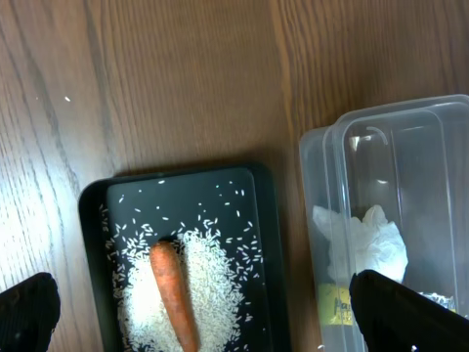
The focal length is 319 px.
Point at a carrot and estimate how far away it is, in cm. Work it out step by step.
Location: (172, 292)
Endpoints: (162, 301), (186, 293)
Size in pixels = √((186 − 162)² + (301 − 293)²) = 25 px
Real size ≈ 2.6 cm
Distance from the camera = focal length × real size ÷ size in pixels = 319 × 2.6 ÷ 25 = 33.2 cm
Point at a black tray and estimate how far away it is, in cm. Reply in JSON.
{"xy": [92, 244], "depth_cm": 32.1}
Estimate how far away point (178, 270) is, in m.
0.327
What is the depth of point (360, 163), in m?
0.360
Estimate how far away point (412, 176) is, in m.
0.347
